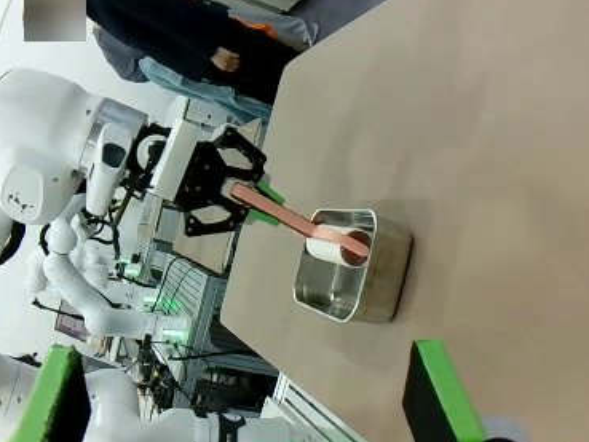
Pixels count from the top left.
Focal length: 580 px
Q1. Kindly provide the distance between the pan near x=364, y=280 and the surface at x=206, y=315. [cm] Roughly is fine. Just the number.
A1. 160

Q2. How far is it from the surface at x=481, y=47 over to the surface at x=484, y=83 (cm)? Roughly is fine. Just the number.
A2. 5

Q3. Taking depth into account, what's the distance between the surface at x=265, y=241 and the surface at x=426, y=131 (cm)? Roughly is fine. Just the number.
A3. 49

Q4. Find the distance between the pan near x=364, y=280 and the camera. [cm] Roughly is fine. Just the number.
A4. 59

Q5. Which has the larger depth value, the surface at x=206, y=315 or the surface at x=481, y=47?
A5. surface at x=206, y=315

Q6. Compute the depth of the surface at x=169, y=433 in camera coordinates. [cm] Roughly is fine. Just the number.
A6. 97

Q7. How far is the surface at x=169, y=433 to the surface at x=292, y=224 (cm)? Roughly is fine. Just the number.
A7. 53

